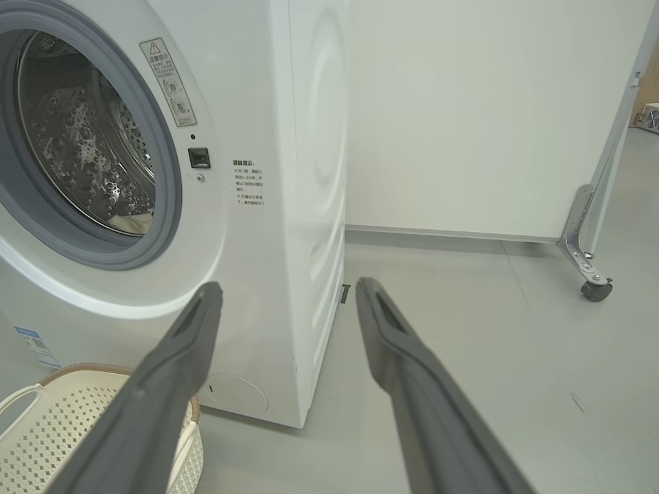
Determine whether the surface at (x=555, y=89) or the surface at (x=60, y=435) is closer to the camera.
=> surface at (x=60, y=435)
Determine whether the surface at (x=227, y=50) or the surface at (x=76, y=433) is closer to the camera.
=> surface at (x=227, y=50)
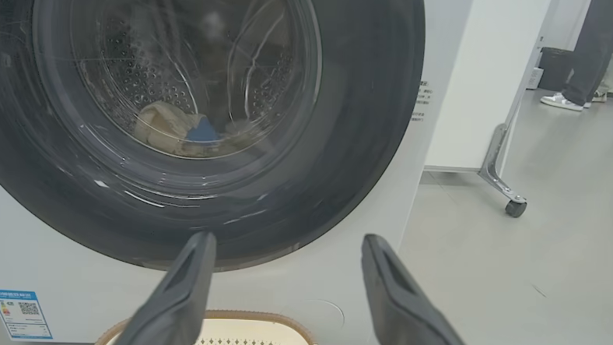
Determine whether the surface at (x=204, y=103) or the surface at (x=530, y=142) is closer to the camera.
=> surface at (x=204, y=103)
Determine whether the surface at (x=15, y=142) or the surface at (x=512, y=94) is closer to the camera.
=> surface at (x=15, y=142)
